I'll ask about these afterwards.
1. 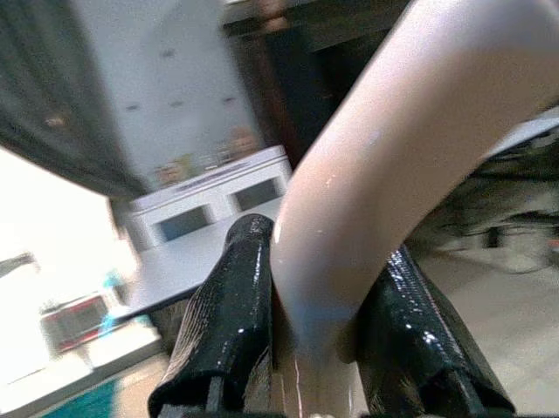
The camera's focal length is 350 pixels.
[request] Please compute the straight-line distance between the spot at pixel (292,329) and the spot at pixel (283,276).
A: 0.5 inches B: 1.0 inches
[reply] A
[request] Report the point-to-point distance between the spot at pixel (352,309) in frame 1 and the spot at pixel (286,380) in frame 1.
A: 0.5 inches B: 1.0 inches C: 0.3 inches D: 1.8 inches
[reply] B
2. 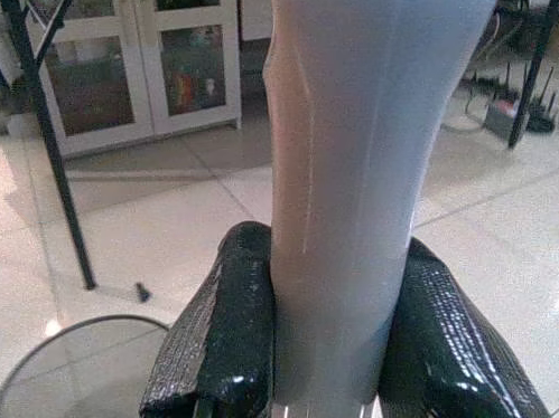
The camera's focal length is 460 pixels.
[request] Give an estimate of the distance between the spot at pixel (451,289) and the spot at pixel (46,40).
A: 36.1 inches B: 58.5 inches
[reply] A
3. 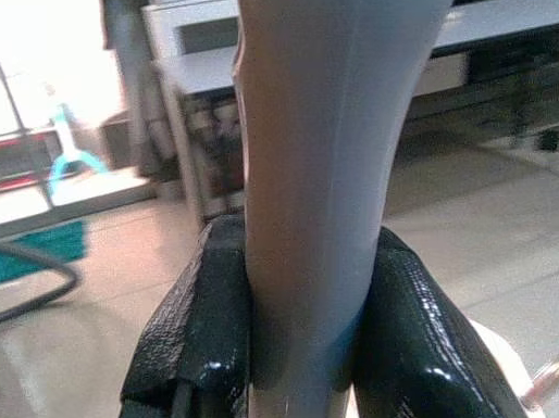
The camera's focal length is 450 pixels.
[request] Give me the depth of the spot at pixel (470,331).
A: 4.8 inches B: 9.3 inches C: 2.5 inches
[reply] C
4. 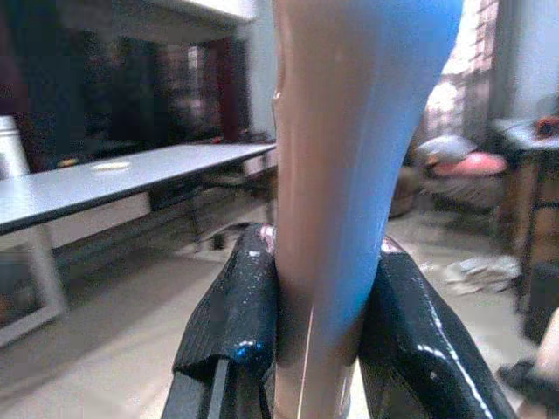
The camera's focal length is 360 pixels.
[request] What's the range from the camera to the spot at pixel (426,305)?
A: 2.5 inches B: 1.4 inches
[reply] A
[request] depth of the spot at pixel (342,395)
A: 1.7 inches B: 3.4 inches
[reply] B
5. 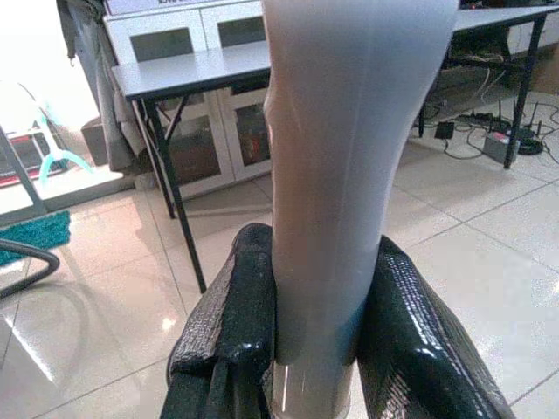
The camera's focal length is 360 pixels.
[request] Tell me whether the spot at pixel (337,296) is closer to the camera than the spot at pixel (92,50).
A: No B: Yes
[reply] B
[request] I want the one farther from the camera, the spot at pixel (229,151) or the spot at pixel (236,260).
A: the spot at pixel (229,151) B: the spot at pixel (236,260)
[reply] A
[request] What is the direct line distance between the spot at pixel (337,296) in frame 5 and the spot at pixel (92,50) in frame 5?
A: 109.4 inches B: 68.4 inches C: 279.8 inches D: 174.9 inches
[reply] B
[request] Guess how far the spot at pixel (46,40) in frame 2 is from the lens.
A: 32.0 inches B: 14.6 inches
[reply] A
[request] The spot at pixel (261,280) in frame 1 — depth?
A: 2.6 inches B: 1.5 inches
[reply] A
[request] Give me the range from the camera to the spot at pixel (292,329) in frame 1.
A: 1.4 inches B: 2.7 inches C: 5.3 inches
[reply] B
